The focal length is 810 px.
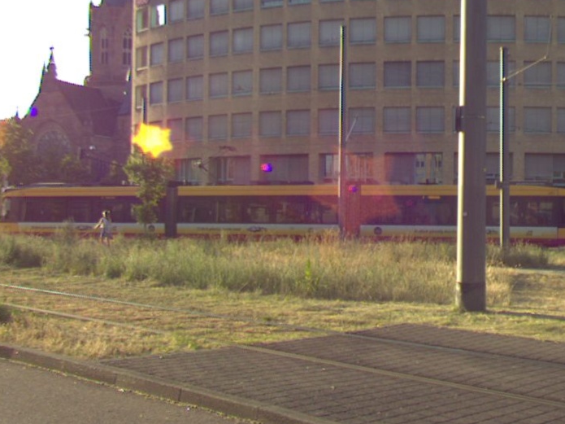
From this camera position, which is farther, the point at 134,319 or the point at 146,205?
the point at 146,205

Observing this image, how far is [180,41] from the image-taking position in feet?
246

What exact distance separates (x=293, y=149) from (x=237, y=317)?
55.1 meters

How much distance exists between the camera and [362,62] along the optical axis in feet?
211

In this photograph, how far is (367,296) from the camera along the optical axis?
14.7 m

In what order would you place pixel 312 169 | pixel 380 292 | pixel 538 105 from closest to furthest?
1. pixel 380 292
2. pixel 538 105
3. pixel 312 169

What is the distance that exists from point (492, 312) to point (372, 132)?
5288 cm

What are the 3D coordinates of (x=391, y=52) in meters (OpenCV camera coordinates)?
(8.58, -12.23, 63.39)

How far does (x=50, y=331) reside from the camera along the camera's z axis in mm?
9974

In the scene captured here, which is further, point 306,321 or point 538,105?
point 538,105

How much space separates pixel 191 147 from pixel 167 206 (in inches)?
1005

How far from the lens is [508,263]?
79.7 ft

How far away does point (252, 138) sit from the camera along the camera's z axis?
226ft

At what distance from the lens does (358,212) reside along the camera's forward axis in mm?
43174

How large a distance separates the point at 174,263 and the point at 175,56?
58.2 metres

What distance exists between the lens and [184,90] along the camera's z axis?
74263 mm

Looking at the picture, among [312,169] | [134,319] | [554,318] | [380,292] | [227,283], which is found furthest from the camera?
[312,169]

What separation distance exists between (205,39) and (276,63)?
26.6 ft

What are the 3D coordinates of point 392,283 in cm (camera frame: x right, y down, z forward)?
(212, 135, 1556)

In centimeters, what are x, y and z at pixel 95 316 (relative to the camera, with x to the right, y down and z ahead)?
(-258, 145, 1228)

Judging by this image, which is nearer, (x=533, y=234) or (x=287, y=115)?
(x=533, y=234)

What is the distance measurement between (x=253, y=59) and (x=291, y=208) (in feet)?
82.4

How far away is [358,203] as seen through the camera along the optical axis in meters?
43.2
